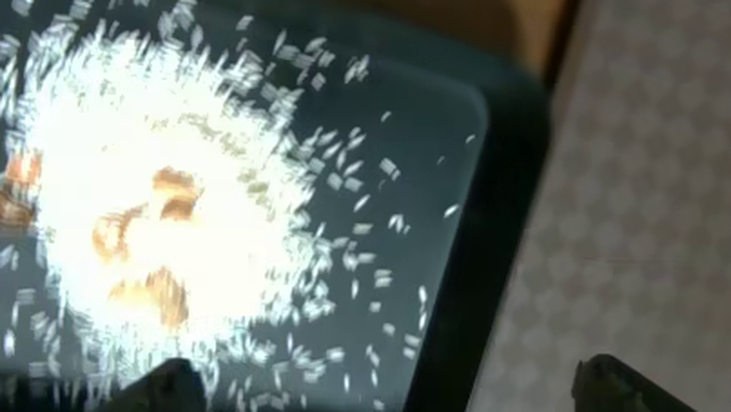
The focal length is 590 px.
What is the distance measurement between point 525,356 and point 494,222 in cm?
7.3

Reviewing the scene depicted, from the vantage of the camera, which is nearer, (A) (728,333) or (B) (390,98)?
(B) (390,98)

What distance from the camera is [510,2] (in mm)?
234

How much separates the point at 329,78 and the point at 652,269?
0.169 metres

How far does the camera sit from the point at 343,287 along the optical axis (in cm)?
24.6

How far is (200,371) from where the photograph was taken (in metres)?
0.245

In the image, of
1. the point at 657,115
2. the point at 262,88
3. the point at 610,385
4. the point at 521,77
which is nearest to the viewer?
the point at 610,385

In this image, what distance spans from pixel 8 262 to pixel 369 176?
140 millimetres

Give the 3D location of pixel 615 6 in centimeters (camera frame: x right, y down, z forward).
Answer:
(10.5, -8.4, 23.9)

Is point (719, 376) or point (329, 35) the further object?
point (719, 376)

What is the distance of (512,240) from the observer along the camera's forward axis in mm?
215

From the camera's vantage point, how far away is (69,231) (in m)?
0.223

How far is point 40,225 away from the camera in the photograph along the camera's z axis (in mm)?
223

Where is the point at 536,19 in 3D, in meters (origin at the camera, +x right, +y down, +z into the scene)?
(0.070, -0.077, 0.237)

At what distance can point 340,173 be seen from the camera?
23.6 cm

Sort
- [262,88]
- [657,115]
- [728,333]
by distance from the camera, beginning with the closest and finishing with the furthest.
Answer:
1. [262,88]
2. [657,115]
3. [728,333]

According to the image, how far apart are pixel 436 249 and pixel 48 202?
5.95 inches

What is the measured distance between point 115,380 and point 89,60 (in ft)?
0.409

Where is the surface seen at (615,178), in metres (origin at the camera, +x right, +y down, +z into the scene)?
(0.110, -0.012, 0.254)

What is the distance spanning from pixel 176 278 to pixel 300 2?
0.373ft

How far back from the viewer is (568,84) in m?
0.243

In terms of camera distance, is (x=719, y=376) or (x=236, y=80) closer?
(x=236, y=80)

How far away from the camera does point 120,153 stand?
220mm
